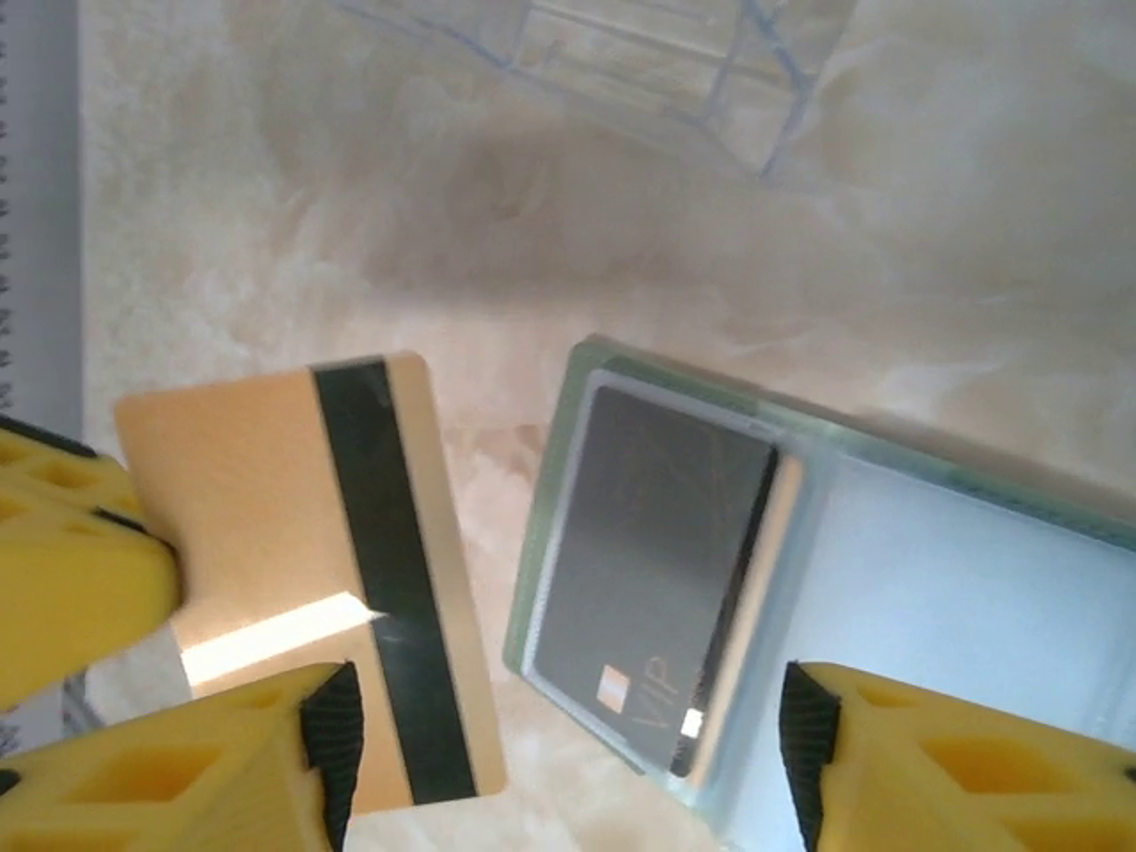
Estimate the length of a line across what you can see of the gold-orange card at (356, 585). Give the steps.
Physical size ≈ 5.4 cm
Edges: (173, 622), (466, 564)
Size in the image = √((466 - 173)² + (622 - 564)²) = 299 px
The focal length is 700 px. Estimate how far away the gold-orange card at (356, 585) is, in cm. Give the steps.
Distance = focal length × physical size / size in the image = 700 × 5.4 / 299 = 12.6 cm
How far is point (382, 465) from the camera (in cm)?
12.1
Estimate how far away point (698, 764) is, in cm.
16.8
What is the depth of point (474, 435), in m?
0.230
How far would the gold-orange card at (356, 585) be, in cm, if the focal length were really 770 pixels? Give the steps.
Distance = focal length × physical size / size in the image = 770 × 5.4 / 299 = 13.9 cm
